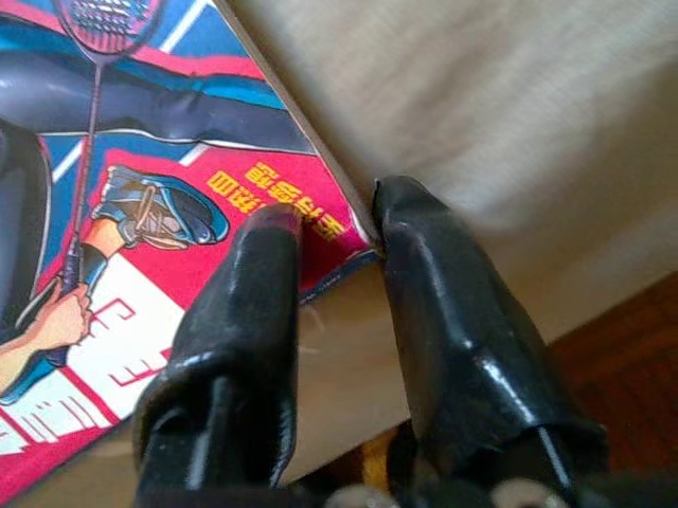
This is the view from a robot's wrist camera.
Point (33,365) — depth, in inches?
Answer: 5.2 inches
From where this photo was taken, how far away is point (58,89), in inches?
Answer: 4.6 inches
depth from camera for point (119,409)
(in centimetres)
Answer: 12.9 centimetres
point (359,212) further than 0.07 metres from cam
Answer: yep
